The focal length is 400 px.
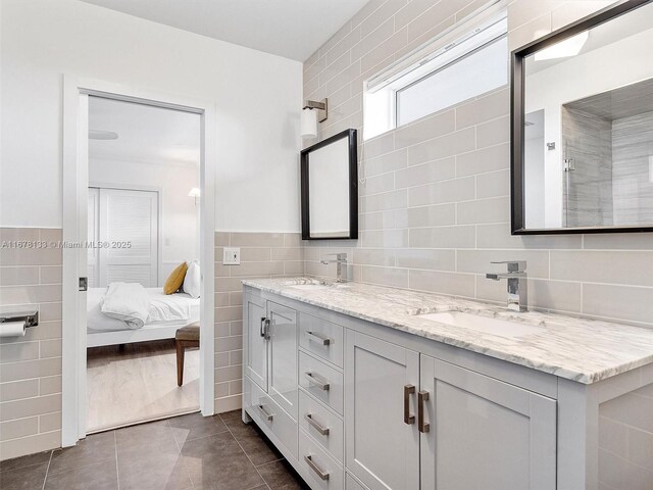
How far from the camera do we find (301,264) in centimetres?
298

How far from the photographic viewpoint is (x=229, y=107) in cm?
272

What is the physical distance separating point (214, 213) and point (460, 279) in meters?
1.66

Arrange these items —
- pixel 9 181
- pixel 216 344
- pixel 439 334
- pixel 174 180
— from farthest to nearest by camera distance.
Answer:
pixel 174 180, pixel 216 344, pixel 9 181, pixel 439 334

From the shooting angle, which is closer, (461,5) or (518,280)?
(518,280)

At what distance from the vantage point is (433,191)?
1.86 meters

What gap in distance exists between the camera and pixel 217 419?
256cm

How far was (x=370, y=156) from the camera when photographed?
7.50 feet

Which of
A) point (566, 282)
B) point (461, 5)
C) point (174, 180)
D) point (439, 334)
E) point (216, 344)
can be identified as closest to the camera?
point (439, 334)

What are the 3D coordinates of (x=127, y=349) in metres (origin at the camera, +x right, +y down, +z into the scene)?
(-2.11, 1.11, 4.21)

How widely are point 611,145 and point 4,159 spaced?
269cm

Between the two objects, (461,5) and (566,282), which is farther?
(461,5)

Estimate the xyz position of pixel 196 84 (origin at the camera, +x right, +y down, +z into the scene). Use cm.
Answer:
(-85, -106, 262)

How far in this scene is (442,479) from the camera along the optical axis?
1.08 metres

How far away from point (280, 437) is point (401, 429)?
3.36 feet

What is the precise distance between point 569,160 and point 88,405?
315 centimetres

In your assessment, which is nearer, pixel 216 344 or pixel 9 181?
pixel 9 181

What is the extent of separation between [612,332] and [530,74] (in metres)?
0.91

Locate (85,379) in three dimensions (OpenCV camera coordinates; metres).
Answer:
(-1.39, 0.77, 2.29)

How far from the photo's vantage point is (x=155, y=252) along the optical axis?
6051 millimetres

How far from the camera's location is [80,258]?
88.5 inches

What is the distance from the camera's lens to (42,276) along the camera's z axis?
216cm

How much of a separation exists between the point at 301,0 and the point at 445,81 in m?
0.98
